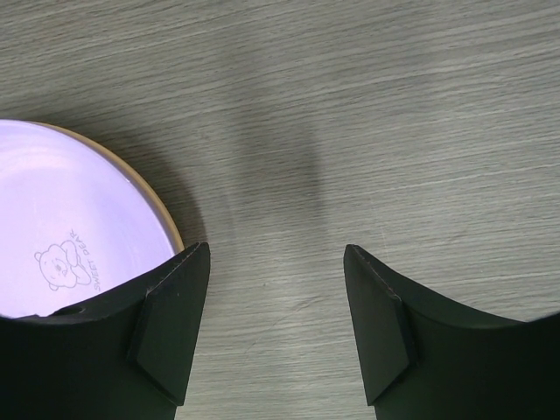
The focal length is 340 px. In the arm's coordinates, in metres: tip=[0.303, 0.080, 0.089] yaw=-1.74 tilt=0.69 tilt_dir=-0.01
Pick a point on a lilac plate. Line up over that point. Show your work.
Lilac plate: at (86, 227)
Spot straight below the gripper: (291, 215)
Error right in the image ≈ -0.131 m
Error up in the image ≈ -0.008 m
Image right, in the arm's axes = (cos(yaw), sin(yaw)) = (cos(-1.74), sin(-1.74)) = (-0.168, -0.986)
Image up, in the arm's axes = (-sin(yaw), cos(yaw)) = (0.986, -0.168)
Move = error right * image right + error up * image up = -0.131 * (-0.168, -0.986) + (-0.008) * (0.986, -0.168) = (0.014, 0.131) m
New position = tip + move = (0.303, 0.080) + (0.014, 0.131) = (0.317, 0.211) m
Distance to move = sqrt(0.014^2 + 0.131^2) = 0.132 m
Lined up before the move (within 0.02 m)? 0.132 >= 0.02, so no
